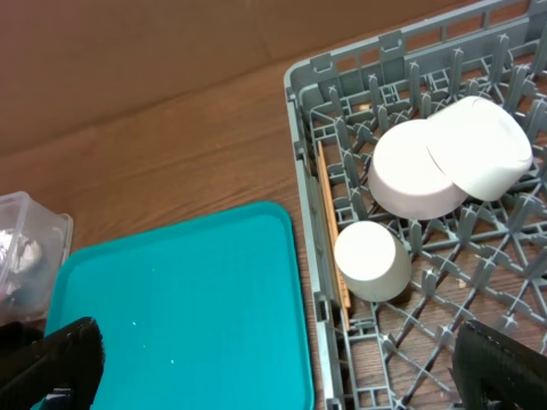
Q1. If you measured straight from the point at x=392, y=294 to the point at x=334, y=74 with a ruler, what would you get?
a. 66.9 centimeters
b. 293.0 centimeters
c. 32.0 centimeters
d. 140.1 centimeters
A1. c

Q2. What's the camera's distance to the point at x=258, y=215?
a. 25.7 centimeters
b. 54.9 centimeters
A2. b

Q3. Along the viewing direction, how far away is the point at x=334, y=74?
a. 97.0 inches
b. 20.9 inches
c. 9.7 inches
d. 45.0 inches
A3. b

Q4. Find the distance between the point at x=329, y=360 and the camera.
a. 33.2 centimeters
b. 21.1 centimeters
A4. a

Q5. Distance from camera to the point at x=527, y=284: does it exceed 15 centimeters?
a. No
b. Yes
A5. b

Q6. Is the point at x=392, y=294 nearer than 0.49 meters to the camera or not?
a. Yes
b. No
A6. a

